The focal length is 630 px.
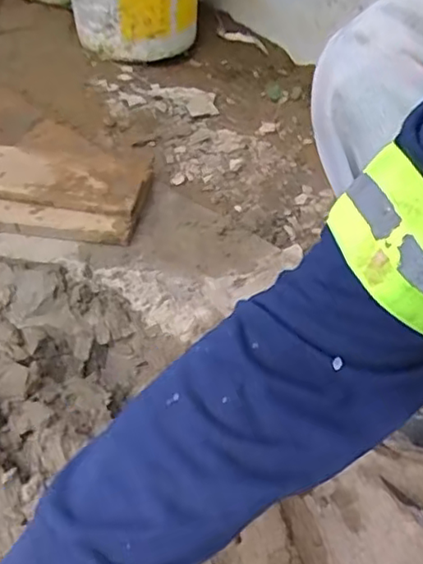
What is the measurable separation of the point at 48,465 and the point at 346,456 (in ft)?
0.979

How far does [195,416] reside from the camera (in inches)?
12.25

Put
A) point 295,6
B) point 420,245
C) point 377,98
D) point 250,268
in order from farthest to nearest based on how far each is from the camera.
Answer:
1. point 295,6
2. point 250,268
3. point 377,98
4. point 420,245

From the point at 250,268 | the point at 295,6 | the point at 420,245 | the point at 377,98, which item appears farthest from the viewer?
the point at 295,6

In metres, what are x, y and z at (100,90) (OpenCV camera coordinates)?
(-0.204, -0.355, 1.180)

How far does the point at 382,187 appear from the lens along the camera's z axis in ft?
0.924

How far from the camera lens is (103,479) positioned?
31.1 centimetres

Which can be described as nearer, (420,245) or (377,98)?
(420,245)

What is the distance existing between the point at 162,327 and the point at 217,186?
34.8 centimetres

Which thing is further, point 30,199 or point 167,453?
point 30,199

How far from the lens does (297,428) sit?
12.42 inches

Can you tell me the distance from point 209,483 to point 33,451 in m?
0.288

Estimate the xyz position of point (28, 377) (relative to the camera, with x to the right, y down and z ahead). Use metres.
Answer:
(-0.173, 0.091, 0.603)

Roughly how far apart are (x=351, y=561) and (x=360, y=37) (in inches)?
18.45

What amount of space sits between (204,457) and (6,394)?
0.352m

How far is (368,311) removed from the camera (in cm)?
28.8

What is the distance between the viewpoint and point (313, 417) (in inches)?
12.43

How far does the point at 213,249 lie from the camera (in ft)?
2.943

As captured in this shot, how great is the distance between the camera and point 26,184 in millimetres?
918

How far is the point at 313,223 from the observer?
3.172 feet

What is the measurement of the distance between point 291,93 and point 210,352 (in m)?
0.994

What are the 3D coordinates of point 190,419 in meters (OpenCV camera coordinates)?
(-0.010, 0.068, 0.311)

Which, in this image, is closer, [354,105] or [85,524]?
[85,524]
